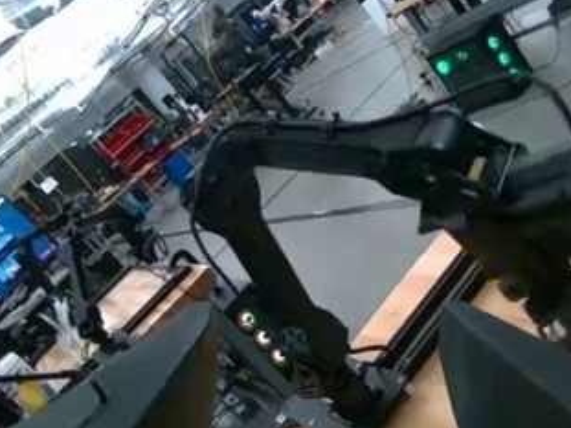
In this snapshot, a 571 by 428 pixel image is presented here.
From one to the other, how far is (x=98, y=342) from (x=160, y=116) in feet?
12.378

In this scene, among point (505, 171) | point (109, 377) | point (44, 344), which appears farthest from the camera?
point (44, 344)

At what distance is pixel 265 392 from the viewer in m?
2.391

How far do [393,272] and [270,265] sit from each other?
2372 mm

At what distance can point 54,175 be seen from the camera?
5.223m

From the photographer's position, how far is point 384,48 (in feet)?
17.050

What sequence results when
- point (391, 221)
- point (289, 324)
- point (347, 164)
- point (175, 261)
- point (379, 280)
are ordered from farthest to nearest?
point (391, 221) → point (379, 280) → point (175, 261) → point (289, 324) → point (347, 164)

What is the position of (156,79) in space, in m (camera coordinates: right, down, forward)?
(-1.167, -1.216, 5.419)

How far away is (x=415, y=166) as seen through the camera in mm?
498

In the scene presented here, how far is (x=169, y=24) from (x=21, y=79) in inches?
53.78

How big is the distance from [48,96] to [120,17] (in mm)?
929

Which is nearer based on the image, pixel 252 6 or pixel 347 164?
pixel 347 164

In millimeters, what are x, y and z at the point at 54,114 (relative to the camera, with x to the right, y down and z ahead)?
(-2009, -861, 5161)

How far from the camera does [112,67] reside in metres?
5.292

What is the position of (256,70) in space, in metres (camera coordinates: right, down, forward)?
(-0.275, -1.334, 5.583)

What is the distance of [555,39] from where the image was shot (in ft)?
11.941

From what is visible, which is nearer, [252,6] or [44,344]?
[44,344]

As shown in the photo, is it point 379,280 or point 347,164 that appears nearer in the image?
point 347,164

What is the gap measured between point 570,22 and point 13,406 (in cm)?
361.7

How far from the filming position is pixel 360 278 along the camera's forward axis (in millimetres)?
3145

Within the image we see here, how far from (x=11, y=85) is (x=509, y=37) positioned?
3.935m

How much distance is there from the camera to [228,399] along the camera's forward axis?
99.89 inches

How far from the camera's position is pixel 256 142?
58.9 centimetres
